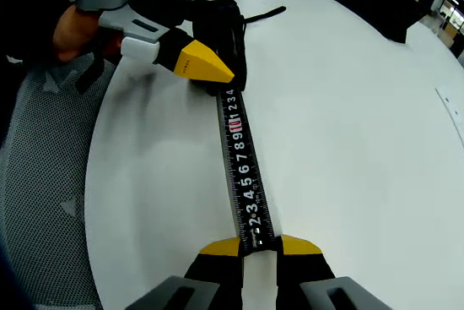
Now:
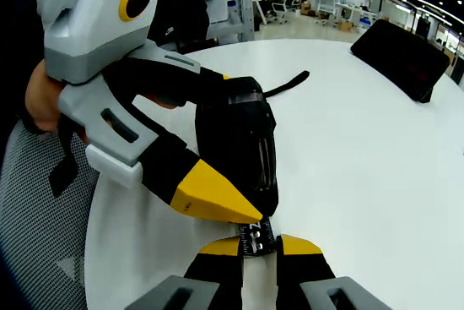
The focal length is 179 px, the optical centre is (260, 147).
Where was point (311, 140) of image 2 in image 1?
[280, 49]
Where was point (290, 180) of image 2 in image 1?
[261, 72]
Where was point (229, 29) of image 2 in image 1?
out of view
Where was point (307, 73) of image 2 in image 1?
[284, 7]
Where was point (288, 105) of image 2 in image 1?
[264, 27]
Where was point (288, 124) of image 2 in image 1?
[263, 39]
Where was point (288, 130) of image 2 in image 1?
[262, 42]
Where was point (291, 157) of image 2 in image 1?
[263, 58]
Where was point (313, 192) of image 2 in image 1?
[279, 80]
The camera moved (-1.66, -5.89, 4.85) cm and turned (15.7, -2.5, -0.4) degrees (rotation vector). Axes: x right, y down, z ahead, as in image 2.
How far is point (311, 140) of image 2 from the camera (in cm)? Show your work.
Same point in image 1: (280, 49)
Lens distortion: too large to triangulate
Estimated depth ~ 18.0 cm
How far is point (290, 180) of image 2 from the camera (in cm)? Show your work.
Same point in image 1: (261, 72)
Lens distortion: too large to triangulate
Estimated depth ~ 15.5 cm
